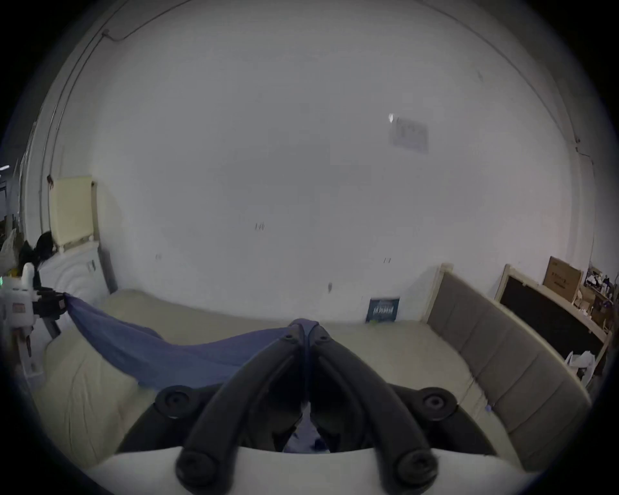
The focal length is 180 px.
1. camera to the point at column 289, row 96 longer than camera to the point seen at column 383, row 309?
Nope
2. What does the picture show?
A robot gripper holds a blue cloth over a bed with a pale cover, with another gripper holding the cloth's far end at the left and a plain white wall behind.
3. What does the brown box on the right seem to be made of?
Cardboard
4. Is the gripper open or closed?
Closed, pinching the cloth
